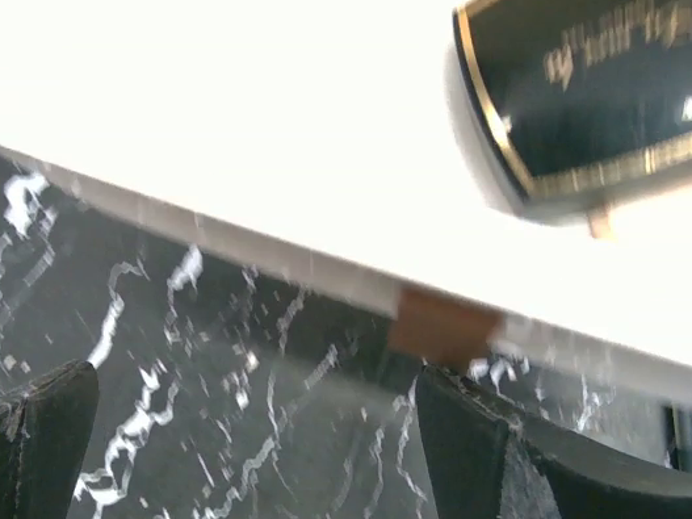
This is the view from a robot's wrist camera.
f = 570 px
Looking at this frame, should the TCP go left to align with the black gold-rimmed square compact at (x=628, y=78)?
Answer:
no
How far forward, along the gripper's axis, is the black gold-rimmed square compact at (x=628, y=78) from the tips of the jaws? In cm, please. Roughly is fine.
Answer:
roughly 4 centimetres
